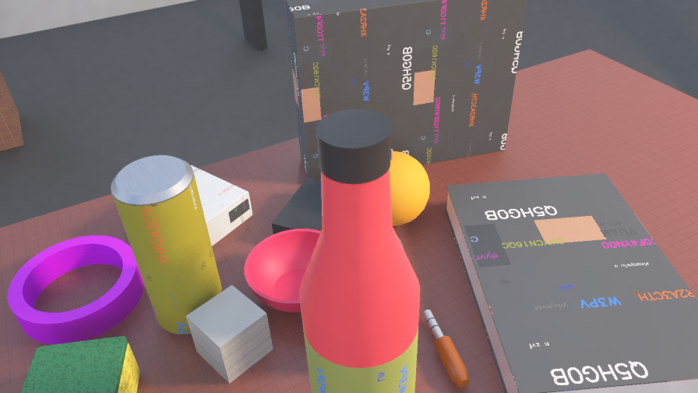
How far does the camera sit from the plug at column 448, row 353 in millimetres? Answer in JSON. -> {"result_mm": 410}
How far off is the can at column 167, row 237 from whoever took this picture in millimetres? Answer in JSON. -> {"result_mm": 384}
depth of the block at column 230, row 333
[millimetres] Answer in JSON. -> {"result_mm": 396}
